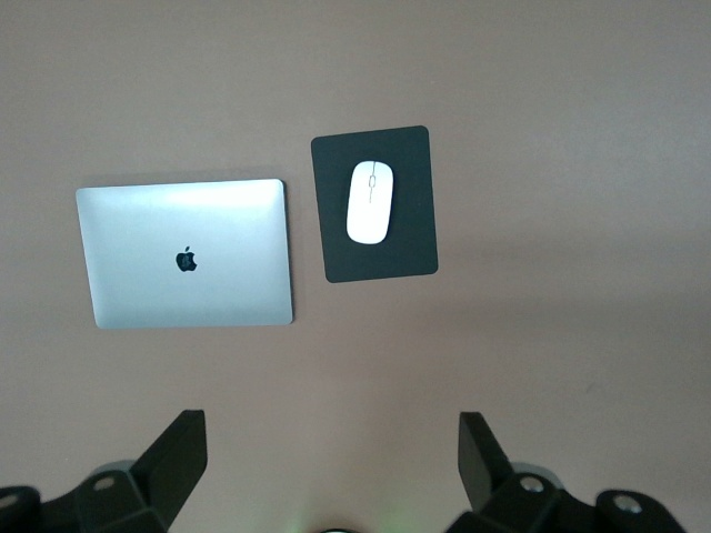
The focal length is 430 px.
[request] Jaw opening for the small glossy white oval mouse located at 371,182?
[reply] 5.7 centimeters
